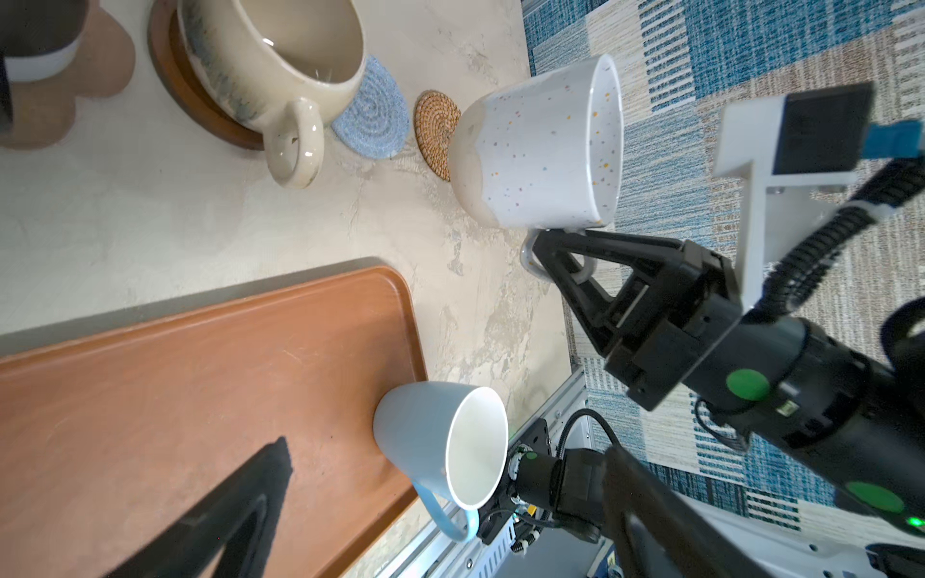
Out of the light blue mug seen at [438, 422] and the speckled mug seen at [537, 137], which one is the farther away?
The light blue mug is the farther one.
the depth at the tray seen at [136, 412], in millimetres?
190 millimetres from the camera.
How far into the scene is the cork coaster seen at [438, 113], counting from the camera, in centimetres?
Depth: 41.2 centimetres.
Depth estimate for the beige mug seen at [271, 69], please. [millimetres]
Around 177 millimetres.
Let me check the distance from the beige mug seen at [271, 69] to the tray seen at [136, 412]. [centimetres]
About 20.1 centimetres.
